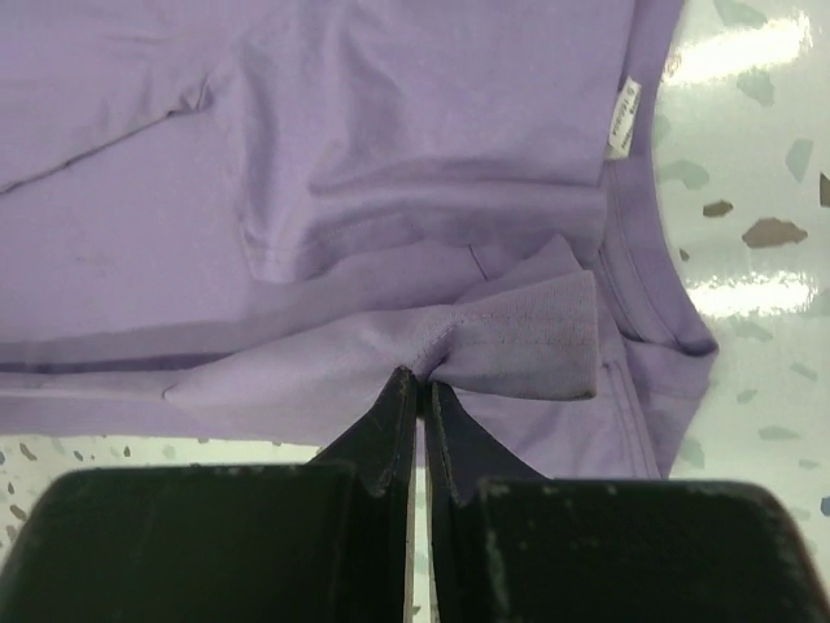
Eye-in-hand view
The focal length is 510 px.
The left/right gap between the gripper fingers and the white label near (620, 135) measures 7.9 centimeters to the right.
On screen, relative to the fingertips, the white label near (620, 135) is higher.
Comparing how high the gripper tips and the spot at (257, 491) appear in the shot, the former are higher.
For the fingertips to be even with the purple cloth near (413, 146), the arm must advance 12.8 centimeters.
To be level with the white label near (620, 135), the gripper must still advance 10.5 centimeters.
